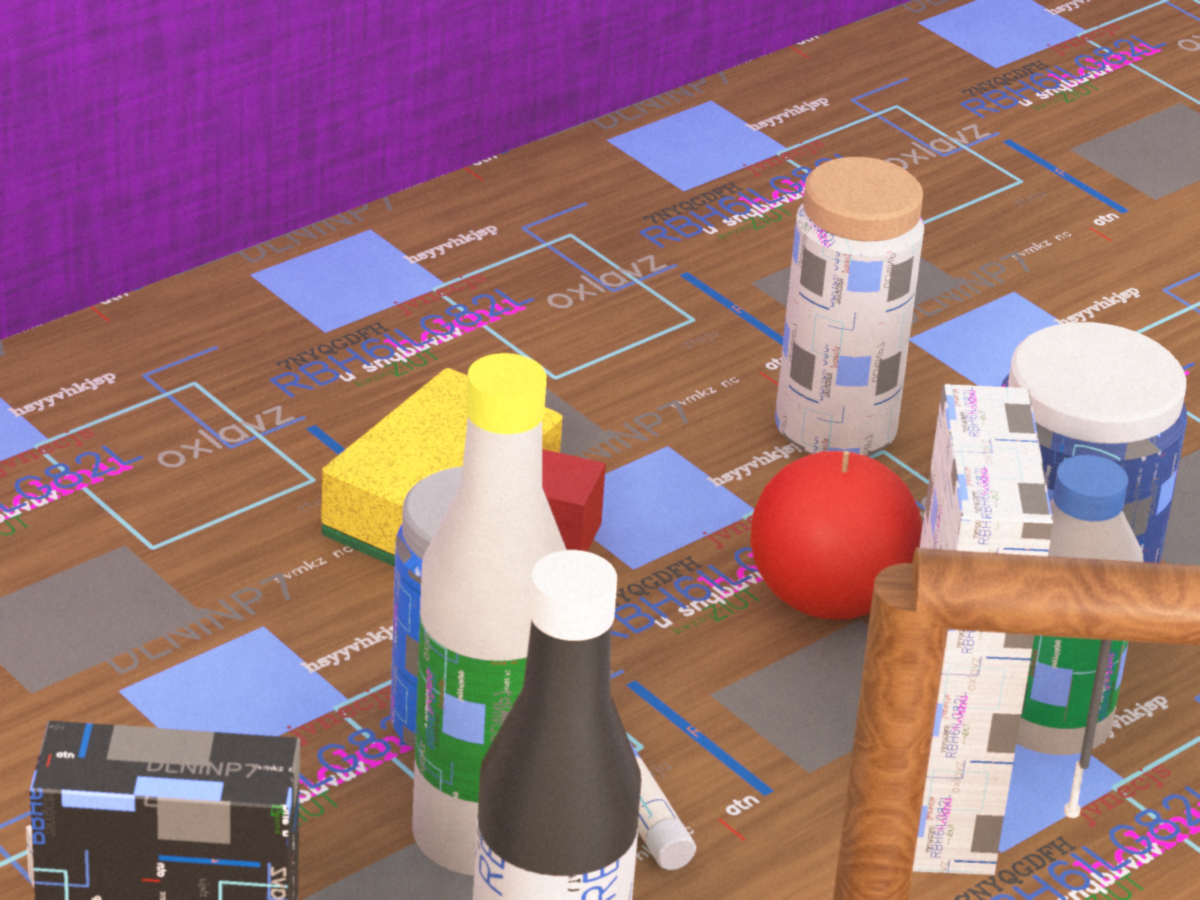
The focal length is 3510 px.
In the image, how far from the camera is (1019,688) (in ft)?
4.64

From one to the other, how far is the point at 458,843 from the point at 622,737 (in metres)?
0.18

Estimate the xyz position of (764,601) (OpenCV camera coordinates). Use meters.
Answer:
(0.076, 0.070, 1.617)

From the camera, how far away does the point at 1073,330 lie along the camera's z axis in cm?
157.6

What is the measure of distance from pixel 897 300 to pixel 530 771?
46.0 centimetres

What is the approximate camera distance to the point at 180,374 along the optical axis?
173.8cm

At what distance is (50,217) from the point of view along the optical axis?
173.5cm

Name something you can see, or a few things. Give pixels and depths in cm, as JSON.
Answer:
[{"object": "bottle", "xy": [479, 602], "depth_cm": 137.4}, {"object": "bolt", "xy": [1072, 806], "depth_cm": 128.1}]

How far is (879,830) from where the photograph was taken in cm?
127.3

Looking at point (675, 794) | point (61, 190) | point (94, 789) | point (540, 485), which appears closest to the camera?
point (94, 789)

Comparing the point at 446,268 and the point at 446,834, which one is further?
the point at 446,268

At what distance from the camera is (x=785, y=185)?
1919 millimetres

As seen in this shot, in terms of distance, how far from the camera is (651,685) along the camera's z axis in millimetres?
1563

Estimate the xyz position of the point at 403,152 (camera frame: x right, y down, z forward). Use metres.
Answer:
(-0.105, -0.159, 1.878)

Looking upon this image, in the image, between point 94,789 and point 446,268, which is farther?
point 446,268

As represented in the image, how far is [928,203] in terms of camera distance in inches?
75.28

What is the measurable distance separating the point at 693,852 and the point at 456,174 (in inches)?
22.02

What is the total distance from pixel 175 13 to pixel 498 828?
0.59 m
